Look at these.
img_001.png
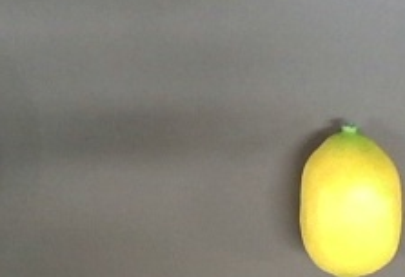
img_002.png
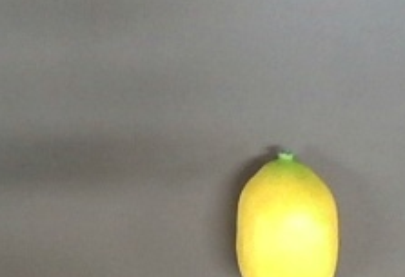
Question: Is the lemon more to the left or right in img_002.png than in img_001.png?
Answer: Left

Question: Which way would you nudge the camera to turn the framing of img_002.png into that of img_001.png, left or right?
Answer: Left

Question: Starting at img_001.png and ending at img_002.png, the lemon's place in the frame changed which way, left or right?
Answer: Left

